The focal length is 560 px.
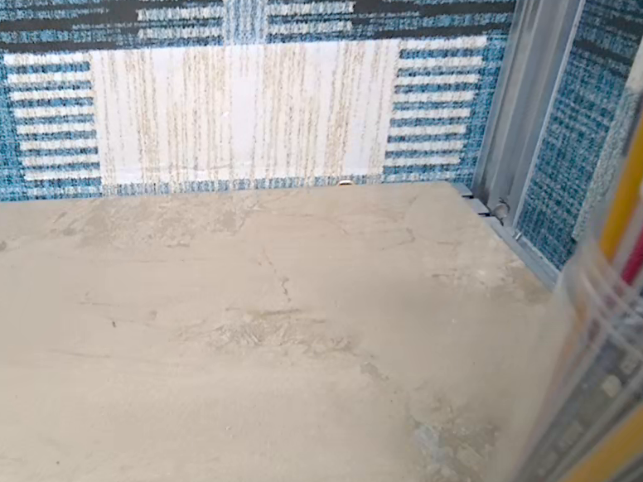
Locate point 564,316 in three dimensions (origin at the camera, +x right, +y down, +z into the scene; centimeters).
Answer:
(5.8, 1.8, 16.1)

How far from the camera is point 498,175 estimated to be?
53.3 cm

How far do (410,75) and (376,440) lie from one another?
31.8cm

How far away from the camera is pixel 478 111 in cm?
53.5

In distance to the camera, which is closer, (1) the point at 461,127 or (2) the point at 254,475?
(2) the point at 254,475

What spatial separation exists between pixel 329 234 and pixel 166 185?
16.4 centimetres

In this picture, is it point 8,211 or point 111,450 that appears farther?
point 8,211

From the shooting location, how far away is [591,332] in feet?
0.472

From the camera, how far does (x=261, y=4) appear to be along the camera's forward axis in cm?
44.7

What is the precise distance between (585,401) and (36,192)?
0.455 metres

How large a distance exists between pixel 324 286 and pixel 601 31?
0.867ft

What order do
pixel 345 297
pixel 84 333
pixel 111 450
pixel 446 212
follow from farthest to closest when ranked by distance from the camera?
pixel 446 212
pixel 345 297
pixel 84 333
pixel 111 450

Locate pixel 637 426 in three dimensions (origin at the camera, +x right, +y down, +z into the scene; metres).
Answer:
(0.061, 0.035, 0.130)

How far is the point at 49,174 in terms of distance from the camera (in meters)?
0.461

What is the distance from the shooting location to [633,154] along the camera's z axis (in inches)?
5.03

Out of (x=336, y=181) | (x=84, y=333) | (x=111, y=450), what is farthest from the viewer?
(x=336, y=181)

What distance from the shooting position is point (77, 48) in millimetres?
422

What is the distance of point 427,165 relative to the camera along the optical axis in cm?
54.6

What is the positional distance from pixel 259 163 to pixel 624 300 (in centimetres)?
40.1

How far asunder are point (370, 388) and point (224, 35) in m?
0.289

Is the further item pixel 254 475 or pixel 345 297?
pixel 345 297

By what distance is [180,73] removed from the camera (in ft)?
1.489

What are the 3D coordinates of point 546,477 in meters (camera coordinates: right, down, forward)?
(0.056, 0.058, 0.164)
